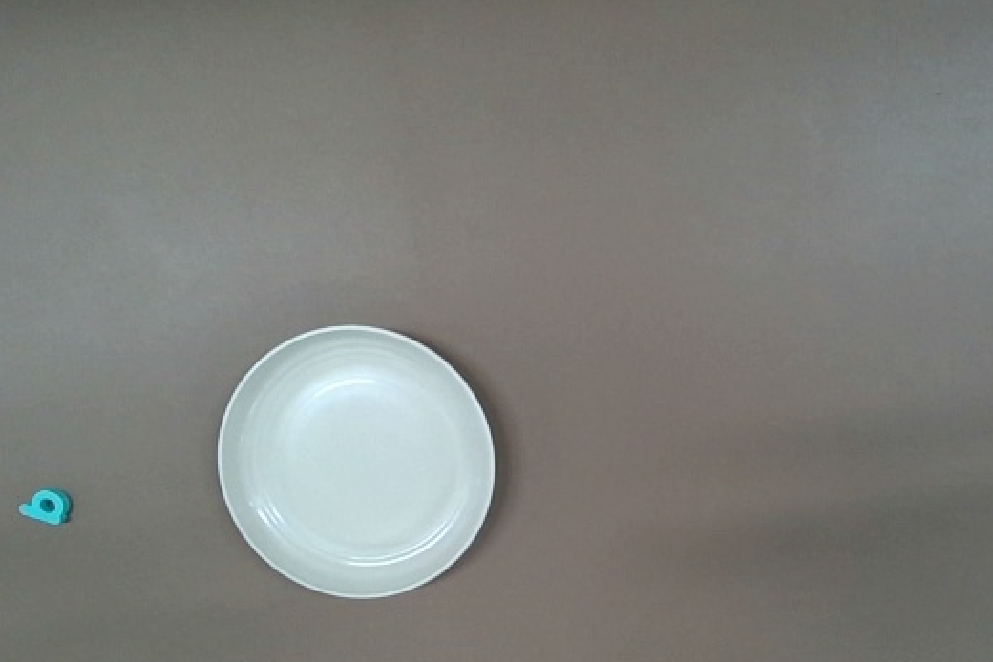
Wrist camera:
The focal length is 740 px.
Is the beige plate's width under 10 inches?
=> Yes
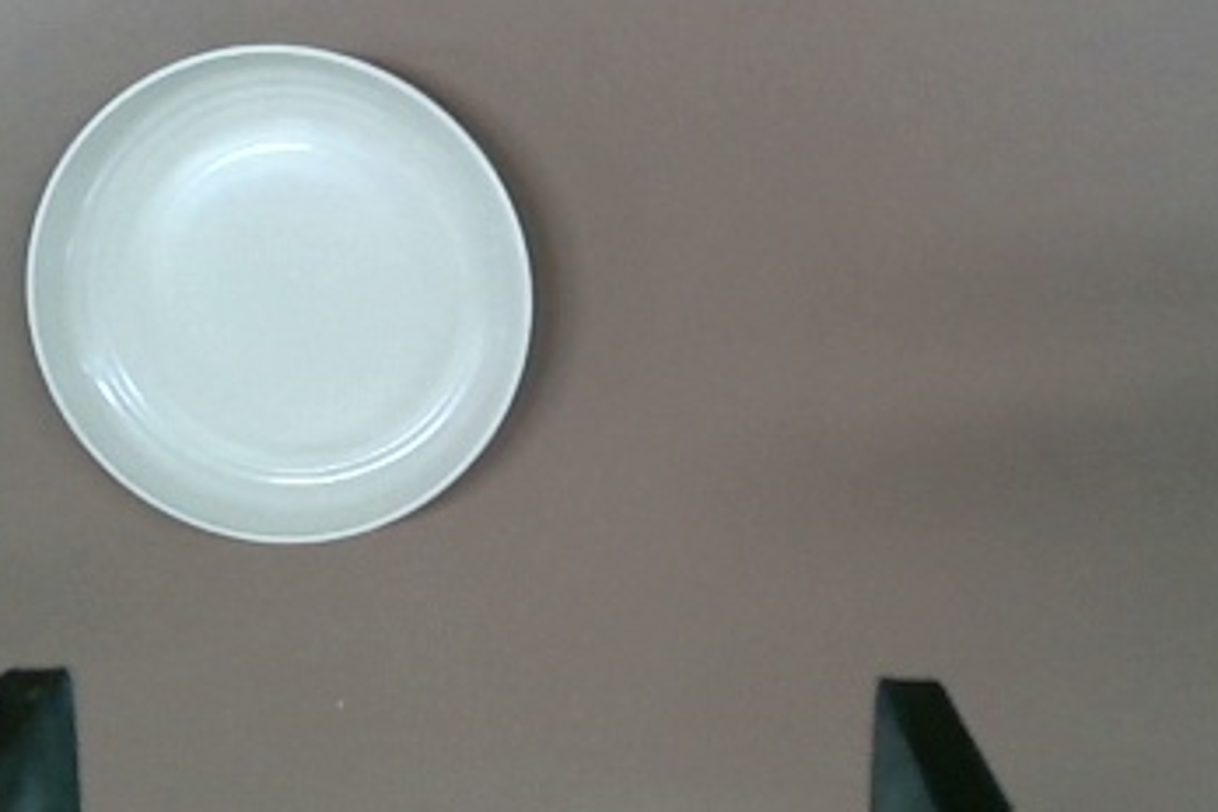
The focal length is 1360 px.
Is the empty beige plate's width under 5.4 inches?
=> No
